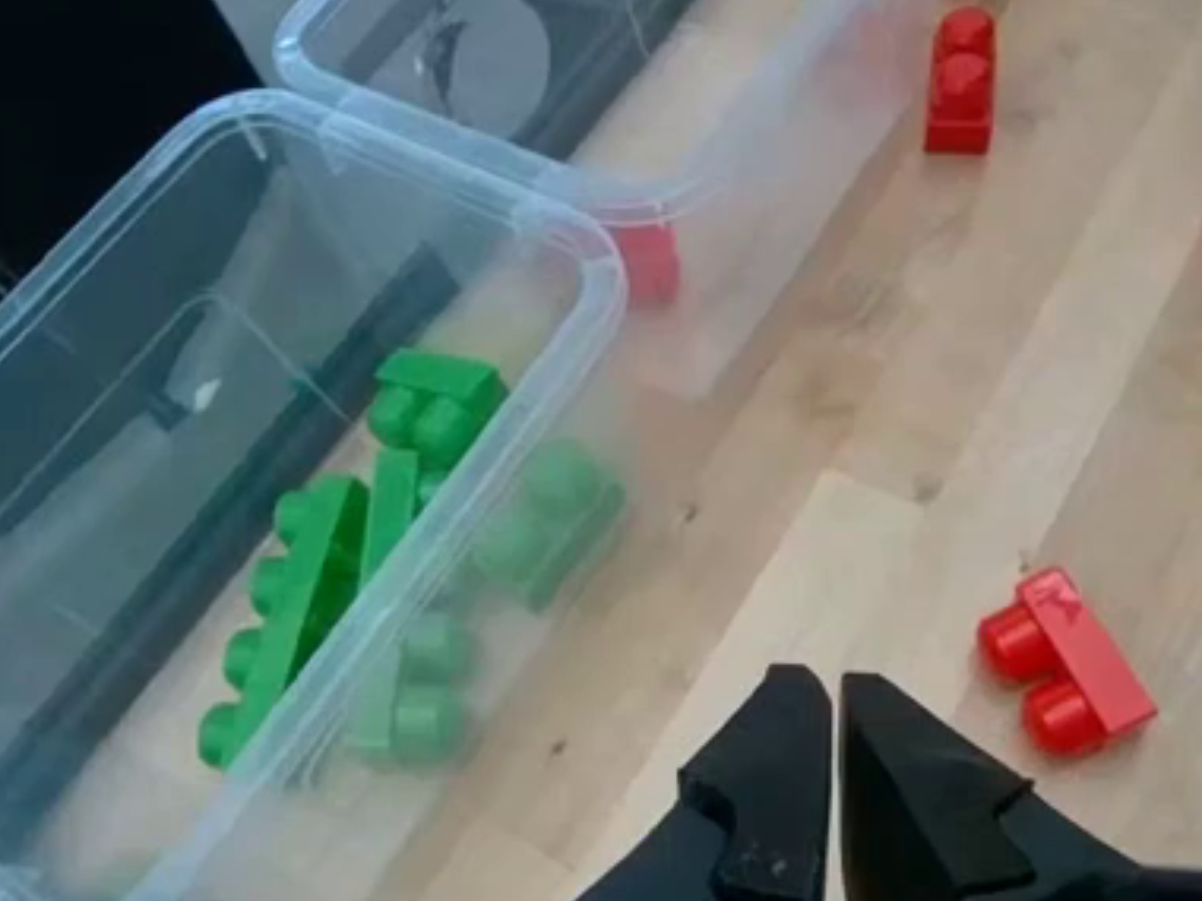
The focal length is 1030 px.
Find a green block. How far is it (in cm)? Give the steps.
Position in the image: (545, 532)
Edge pixels: (502, 586), (593, 460)
Span in pixels = √((593 − 502)² + (586 − 460)²) = 155 px
Actual span ≈ 5.6 cm
Depth = focal length × actual span / span in pixels = 1030 × 5.6 / 155 = 37.2 cm
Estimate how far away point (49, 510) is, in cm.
38.3
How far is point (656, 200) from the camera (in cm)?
31.8
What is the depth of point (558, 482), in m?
0.36
